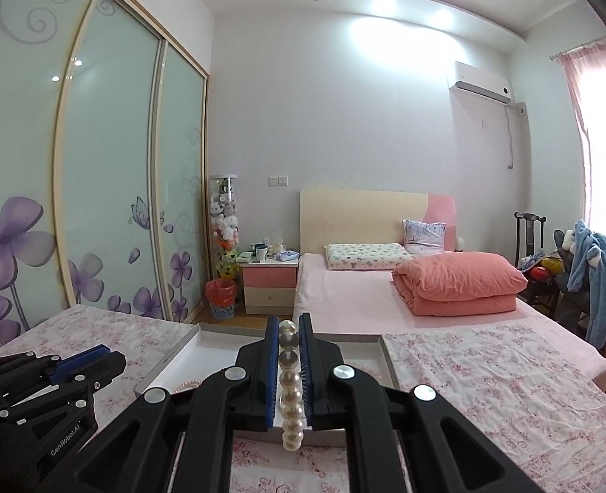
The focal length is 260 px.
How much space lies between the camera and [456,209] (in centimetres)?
225.7

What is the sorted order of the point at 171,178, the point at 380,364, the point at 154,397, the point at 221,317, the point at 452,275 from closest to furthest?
the point at 154,397 < the point at 380,364 < the point at 452,275 < the point at 171,178 < the point at 221,317

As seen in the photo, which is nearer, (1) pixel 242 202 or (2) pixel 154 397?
(2) pixel 154 397

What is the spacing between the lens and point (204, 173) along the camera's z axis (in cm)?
223.1

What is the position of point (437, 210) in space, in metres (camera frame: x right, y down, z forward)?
(1.246, -0.341, 2.198)

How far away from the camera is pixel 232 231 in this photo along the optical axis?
2.167 m

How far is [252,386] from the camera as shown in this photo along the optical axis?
0.071 meters

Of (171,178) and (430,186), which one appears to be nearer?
(171,178)

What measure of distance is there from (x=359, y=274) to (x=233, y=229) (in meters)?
1.110

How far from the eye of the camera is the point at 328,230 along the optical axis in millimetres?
2260

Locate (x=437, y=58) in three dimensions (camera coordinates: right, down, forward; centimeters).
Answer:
(144.5, -199.0, 196.7)

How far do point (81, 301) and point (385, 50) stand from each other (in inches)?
121.60

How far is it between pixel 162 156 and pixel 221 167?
766 millimetres

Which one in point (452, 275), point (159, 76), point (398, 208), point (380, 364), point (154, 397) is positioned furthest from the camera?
point (398, 208)

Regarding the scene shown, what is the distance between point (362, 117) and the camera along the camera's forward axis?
84.58 inches

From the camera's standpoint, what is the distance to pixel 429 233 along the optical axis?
210.8 cm

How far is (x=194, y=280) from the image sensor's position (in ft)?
6.808

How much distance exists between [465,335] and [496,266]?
963mm

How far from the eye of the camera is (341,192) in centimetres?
222.4

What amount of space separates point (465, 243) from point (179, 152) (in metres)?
2.738

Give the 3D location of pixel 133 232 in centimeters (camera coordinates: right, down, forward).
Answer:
(-97.2, -8.7, 128.5)

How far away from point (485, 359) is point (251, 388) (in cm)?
45.6

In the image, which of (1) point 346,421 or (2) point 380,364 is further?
(2) point 380,364
